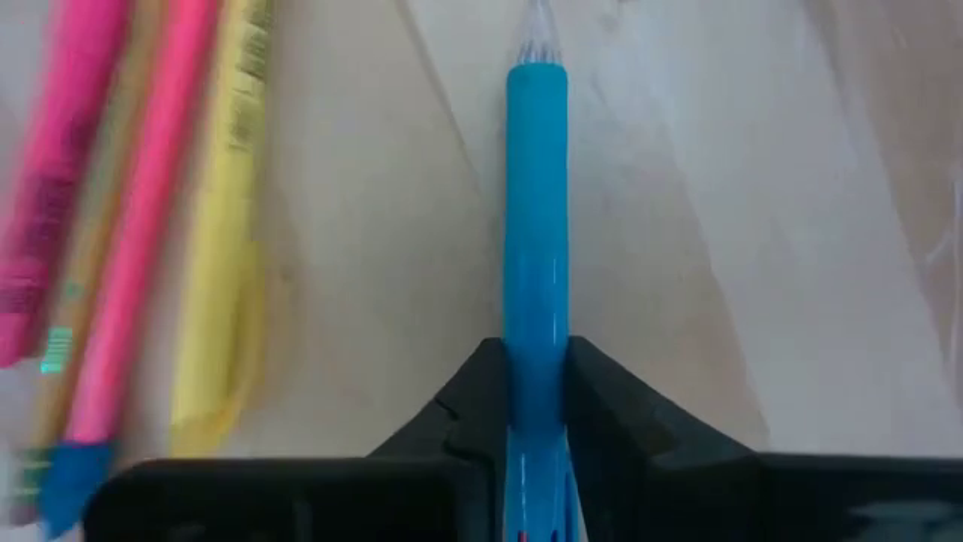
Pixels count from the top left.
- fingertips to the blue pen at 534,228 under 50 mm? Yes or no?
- yes
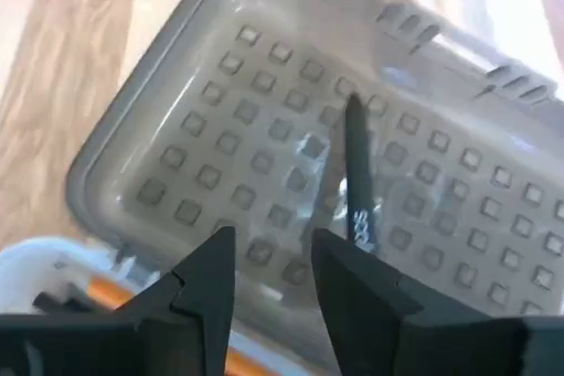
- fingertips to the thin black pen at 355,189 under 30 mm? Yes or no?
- no
